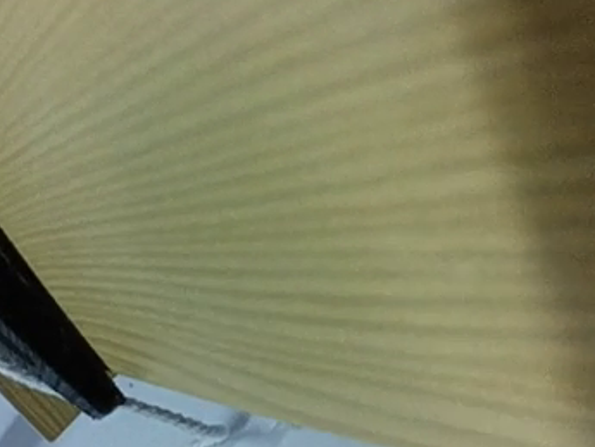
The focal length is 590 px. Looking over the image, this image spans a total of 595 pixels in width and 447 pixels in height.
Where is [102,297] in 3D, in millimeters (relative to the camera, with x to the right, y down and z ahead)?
(-24, 9, 70)

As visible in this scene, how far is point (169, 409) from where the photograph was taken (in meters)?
0.306

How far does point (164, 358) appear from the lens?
71mm

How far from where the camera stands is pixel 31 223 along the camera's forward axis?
0.068 metres

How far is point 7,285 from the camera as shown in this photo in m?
0.079

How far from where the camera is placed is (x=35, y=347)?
3.19 inches

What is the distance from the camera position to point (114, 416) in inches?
13.30

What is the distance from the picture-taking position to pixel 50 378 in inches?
3.40

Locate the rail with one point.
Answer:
(414, 126)

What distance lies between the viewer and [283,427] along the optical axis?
24.3 cm
